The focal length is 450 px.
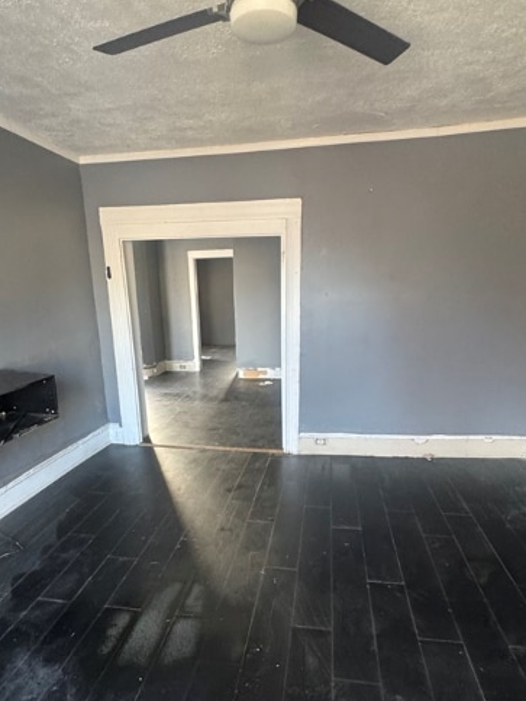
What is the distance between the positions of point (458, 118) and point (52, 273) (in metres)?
2.88

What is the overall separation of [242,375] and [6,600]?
16.7ft

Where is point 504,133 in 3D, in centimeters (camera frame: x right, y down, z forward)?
(159, -138, 324)

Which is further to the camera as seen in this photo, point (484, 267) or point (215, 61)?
point (484, 267)

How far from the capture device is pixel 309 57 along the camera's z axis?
223cm

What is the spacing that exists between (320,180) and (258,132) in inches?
21.3

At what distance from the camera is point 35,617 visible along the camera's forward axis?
179 centimetres

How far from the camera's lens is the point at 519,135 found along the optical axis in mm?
3232

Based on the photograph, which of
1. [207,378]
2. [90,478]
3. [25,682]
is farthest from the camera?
[207,378]

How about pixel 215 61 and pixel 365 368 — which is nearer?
pixel 215 61

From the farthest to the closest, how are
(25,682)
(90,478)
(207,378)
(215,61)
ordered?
(207,378) → (90,478) → (215,61) → (25,682)

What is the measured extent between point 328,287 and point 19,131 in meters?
2.28

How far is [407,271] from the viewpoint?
3436 millimetres

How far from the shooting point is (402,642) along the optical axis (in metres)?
1.66

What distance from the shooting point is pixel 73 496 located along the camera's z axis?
2.93 metres

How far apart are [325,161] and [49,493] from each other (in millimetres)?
3041

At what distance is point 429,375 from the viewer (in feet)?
11.5

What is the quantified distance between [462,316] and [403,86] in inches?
62.2

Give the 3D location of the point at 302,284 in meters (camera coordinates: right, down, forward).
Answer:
(0.29, -0.47, 3.55)

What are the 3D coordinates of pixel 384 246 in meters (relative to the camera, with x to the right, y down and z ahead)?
(0.88, -0.72, 3.44)

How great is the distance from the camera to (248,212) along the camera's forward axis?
354 cm

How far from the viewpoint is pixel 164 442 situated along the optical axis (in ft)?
13.2

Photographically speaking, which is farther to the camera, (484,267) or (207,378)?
(207,378)
